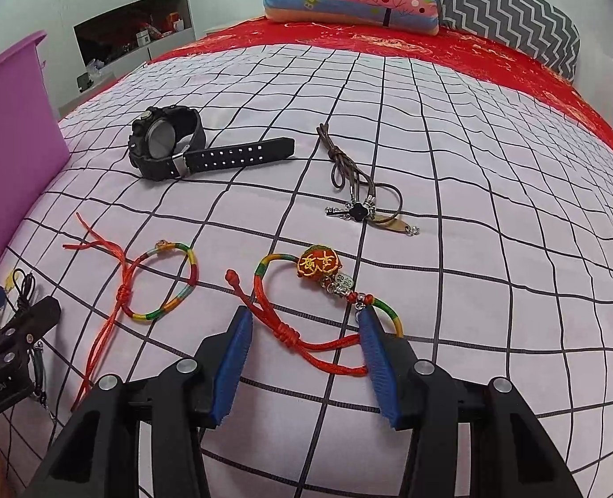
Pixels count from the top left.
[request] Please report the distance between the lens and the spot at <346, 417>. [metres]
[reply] 0.097
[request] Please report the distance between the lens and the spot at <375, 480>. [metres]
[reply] 0.078
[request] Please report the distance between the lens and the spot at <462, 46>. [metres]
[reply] 0.679
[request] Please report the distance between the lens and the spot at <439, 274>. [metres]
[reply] 0.135
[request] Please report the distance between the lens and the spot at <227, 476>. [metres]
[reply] 0.080
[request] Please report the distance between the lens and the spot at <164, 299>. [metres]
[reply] 0.130
